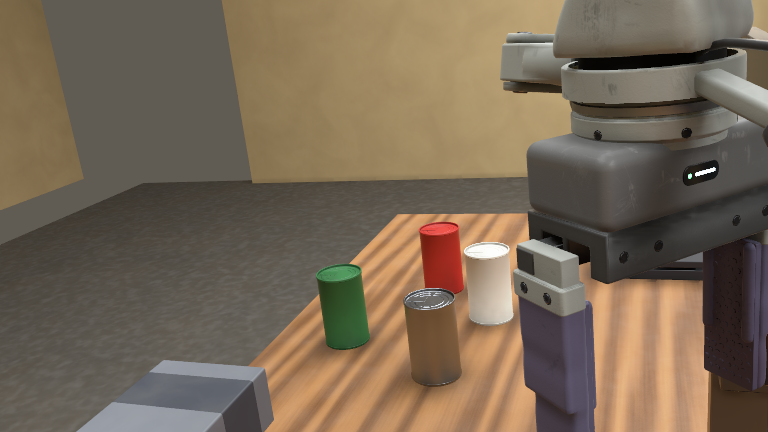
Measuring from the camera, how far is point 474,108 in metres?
4.796

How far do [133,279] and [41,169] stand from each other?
2847 mm

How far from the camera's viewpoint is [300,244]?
13.070 feet

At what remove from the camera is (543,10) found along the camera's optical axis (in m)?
4.462

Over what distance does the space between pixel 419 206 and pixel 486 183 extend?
601 mm

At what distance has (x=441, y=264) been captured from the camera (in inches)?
46.37

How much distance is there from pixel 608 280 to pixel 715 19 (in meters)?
0.100

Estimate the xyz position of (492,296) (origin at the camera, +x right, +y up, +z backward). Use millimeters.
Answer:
(161, -119, -1057)

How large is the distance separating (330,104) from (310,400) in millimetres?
4336

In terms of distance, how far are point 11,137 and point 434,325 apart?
574.9cm

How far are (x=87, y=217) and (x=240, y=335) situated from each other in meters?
2.683

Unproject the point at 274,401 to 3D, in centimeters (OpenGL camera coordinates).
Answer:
(-14.3, -24.2, -93.2)

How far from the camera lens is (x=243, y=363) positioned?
8.859 ft

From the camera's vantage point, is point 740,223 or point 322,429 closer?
point 740,223

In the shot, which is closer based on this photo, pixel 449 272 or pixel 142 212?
pixel 449 272

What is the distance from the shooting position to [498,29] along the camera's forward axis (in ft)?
15.046

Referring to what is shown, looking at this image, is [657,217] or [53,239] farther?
[53,239]

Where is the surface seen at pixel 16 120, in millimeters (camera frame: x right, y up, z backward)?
(-2965, 771, -5761)

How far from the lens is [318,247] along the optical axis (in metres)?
3.900

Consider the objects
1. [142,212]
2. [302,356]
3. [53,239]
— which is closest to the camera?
[302,356]

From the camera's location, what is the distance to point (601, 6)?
0.261m

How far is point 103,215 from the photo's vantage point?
16.725 ft

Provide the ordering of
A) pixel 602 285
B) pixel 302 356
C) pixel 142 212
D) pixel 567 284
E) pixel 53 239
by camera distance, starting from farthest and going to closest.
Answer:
1. pixel 142 212
2. pixel 53 239
3. pixel 602 285
4. pixel 302 356
5. pixel 567 284
